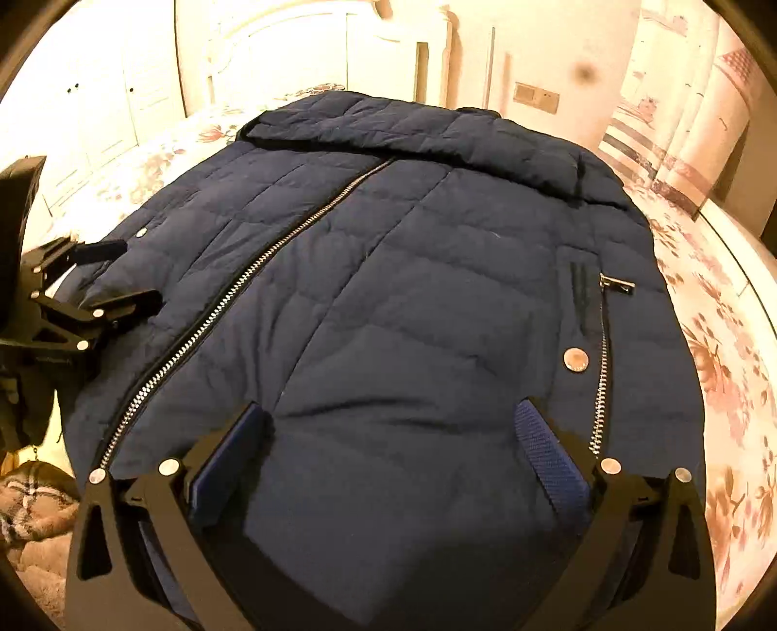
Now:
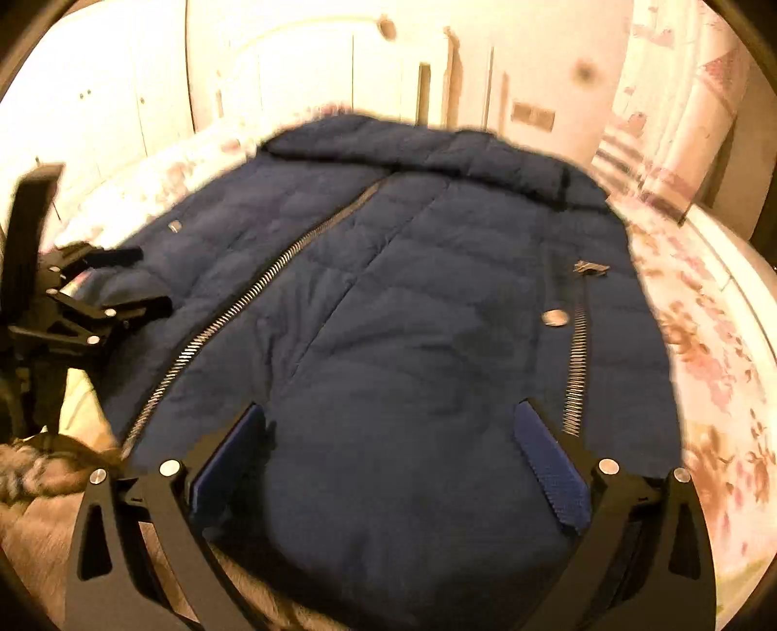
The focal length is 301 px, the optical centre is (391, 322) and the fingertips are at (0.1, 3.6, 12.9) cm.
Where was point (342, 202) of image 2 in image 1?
[325, 197]
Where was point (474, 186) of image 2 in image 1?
[477, 175]
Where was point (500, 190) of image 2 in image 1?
[506, 181]
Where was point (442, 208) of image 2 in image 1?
[440, 203]
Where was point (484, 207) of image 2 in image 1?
[489, 201]
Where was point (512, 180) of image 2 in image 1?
[519, 170]
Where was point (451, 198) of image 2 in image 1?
[450, 190]
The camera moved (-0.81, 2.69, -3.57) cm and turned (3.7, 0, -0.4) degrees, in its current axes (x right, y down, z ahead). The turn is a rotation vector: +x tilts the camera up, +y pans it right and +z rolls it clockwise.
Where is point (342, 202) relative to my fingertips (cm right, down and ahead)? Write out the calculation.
Same point in image 1: (325, 197)
Lens distortion: small
With the camera's turn undone = (325, 197) rotated by (-3.7, 0, 0.4) degrees = (327, 219)
Shift in y = 219 - 202 = 17 px
Pixels from centre = 219 - 322 = -103 px
Depth = (focal length * move down - pixels from centre * move ahead) / shift = (301 * 2.69 - (-103) * (-3.57)) / 17 = (809.69 - 367.71) / 17 = 441.98 / 17 = 26.0 cm
Right of the camera ≈ -4.5 cm
Down from the camera ≈ -11.1 cm
From the fingertips = (right, down, depth) - fingertips = (-4.5, -11.1, 26.0) - (0.1, 3.6, 12.9) = (-4.6, -14.7, 13.1) cm
Would the fingertips close on that exact spot? no
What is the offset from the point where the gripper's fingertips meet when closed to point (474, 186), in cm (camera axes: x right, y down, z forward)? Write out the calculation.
Same point in image 1: (477, 175)
Lens distortion: significant, but it mostly cancels in the depth
With the camera's turn undone = (477, 175) rotated by (-3.7, 0, 0.4) degrees = (475, 199)
Shift in y = 199 - 186 = 13 px
Pixels from centre = 199 - 322 = -123 px
Depth = (focal length * move down - pixels from centre * move ahead) / shift = (301 * 2.69 - (-123) * (-3.57)) / 13 = (809.69 - 439.11) / 13 = 370.58 / 13 = 28.5 cm
Right of the camera ≈ 8.7 cm
Down from the camera ≈ -14.4 cm
From the fingertips = (right, down, depth) - fingertips = (8.7, -14.4, 28.5) - (0.1, 3.6, 12.9) = (8.6, -18.0, 15.6) cm
Would the fingertips close on that exact spot? no
